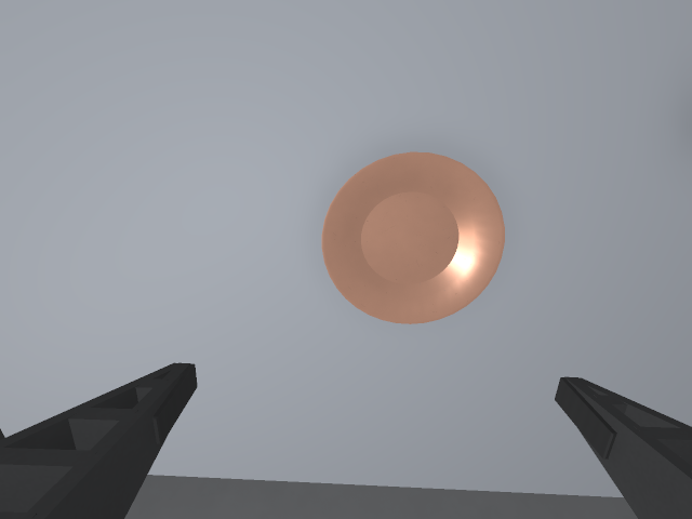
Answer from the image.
the plate at pixel 413,238 distance from lens: 13 inches.
point-to-point distance the spot at pixel 222,378–the plate at pixel 413,238: 11 inches.
sensor-to-spot at pixel 280,315 distance: 15 inches.
camera-to-spot at pixel 458,38 distance: 11 inches.
